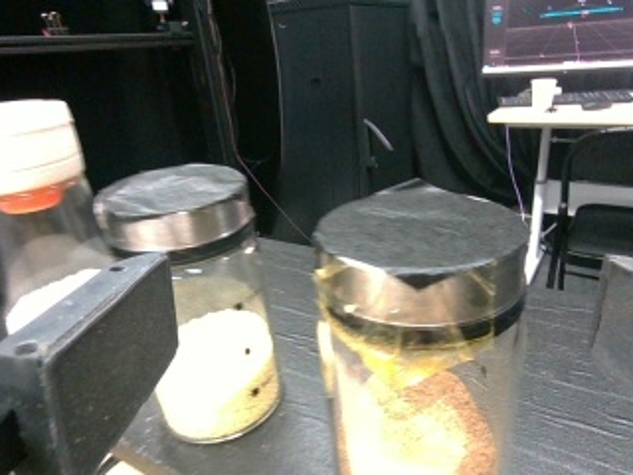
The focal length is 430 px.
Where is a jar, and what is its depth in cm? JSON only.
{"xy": [175, 210], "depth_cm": 14.1}
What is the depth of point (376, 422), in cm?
10.9
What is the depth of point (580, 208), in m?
1.429
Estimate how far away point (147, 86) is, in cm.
140.6
